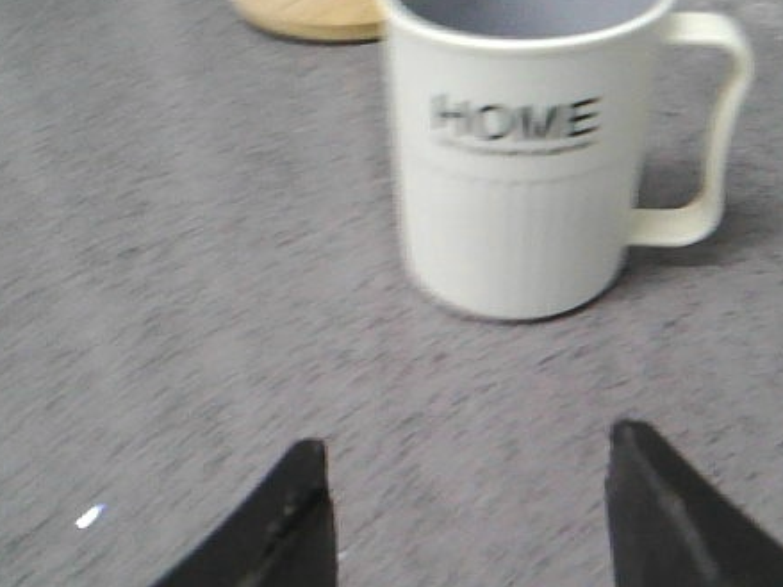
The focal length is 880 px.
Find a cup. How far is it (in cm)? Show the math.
Location: (486, 220)
Edges: (392, 137), (737, 112)
Apparent span = √((737 - 392)² + (137 - 112)²) = 346 px
Actual span ≈ 10.7 cm
Distance from the camera = focal length · actual span / apparent span = 880 · 10.7 / 346 = 27.2 cm
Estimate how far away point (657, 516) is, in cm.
9.0
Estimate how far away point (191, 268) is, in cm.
31.2
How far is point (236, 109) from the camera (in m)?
0.40
